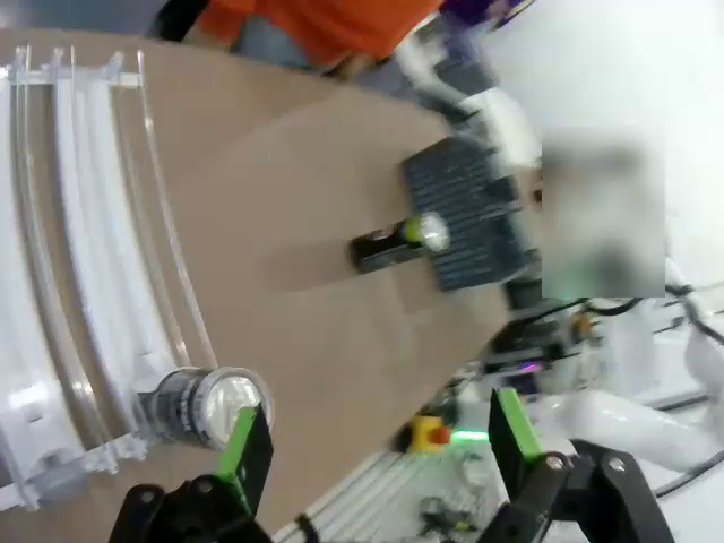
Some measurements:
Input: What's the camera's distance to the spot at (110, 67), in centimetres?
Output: 33.6
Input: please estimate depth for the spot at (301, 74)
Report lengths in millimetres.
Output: 609
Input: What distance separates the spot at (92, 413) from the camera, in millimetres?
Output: 279
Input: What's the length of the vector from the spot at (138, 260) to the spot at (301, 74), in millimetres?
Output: 440
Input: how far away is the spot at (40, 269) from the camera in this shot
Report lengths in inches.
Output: 10.4
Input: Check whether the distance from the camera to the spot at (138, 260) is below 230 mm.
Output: No
